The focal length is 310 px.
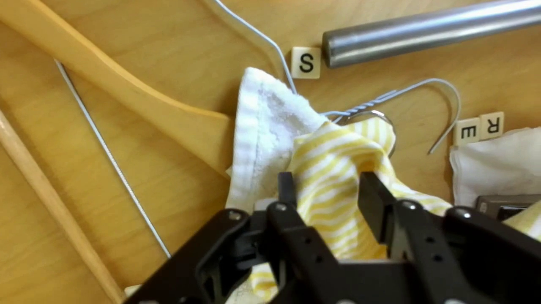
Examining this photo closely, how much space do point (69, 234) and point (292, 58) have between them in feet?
0.596

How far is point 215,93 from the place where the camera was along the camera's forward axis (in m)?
0.196

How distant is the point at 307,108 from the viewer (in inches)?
7.63

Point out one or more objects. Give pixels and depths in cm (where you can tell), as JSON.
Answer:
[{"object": "hanger", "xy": [177, 126]}, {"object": "white cloth", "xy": [271, 114], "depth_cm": 19.3}, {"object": "tiles", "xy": [305, 62], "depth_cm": 19.6}, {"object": "wire", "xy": [371, 102]}]

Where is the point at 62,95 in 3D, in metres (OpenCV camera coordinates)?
(-0.125, -0.035, 0.185)

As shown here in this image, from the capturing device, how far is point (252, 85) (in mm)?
188

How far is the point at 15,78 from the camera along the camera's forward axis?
0.179 m

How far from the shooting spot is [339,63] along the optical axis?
7.16 inches

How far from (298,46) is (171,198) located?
13.1 centimetres

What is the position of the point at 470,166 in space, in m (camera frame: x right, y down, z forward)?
(0.147, 0.010, 0.230)

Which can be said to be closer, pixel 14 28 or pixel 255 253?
pixel 255 253

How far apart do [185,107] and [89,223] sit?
0.341ft

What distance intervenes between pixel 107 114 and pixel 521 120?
28.8 cm

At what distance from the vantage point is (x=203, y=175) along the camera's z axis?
0.687 feet

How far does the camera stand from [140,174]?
20.4 centimetres

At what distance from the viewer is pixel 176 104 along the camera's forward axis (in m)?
0.191

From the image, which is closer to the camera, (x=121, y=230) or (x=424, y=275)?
(x=424, y=275)

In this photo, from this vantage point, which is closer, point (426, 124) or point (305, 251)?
point (305, 251)
